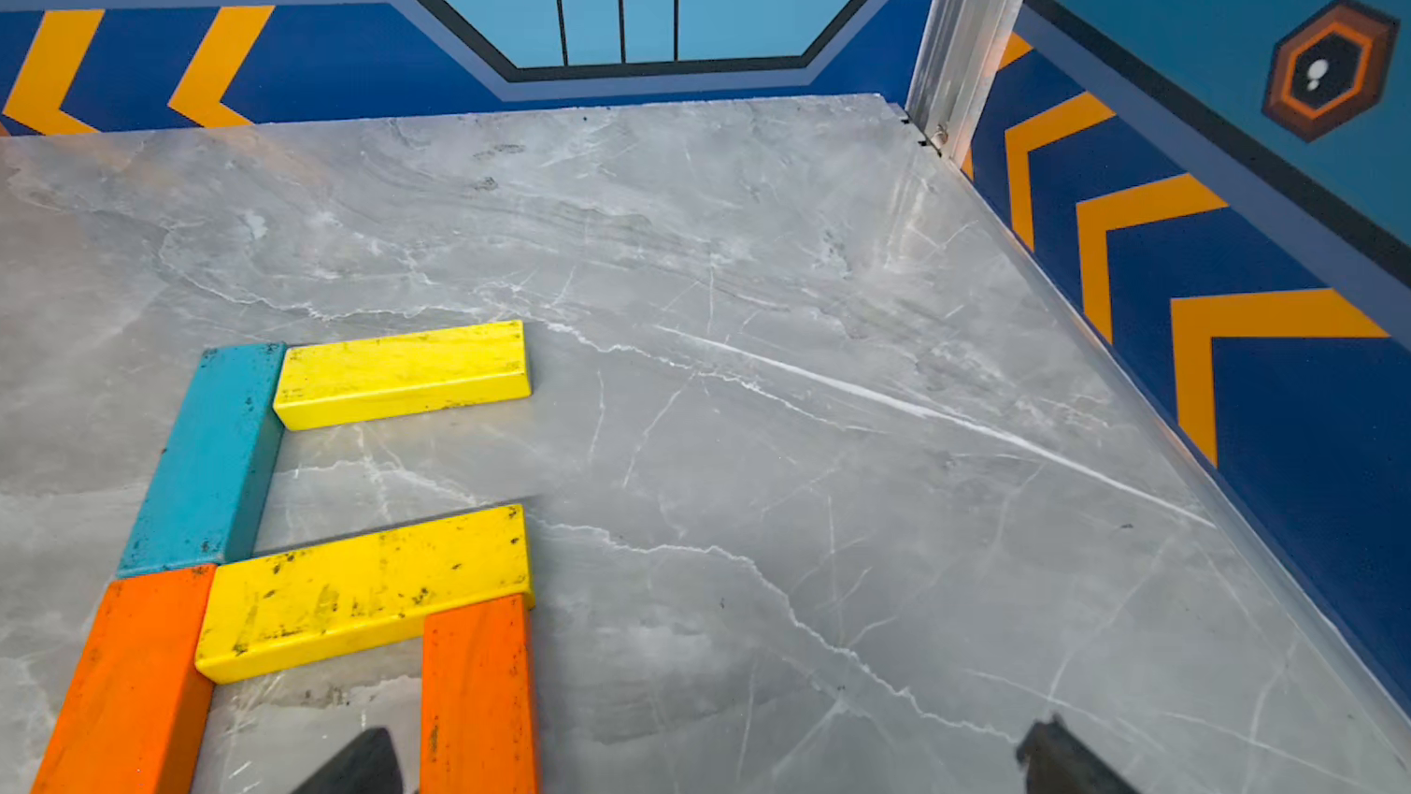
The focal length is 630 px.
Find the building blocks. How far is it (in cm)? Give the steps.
Location: (368, 595)
Edge pixels: (348, 538), (373, 647)
Span in pixels = sqrt((373 - 348)^2 + (647 - 538)^2) = 112 px
Real span: about 3.3 cm
Depth = focal length * real span / span in pixels = 630 * 3.3 / 112 = 18.6 cm
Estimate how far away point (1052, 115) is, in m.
0.39
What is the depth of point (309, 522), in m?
0.21
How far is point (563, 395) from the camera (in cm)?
25.9
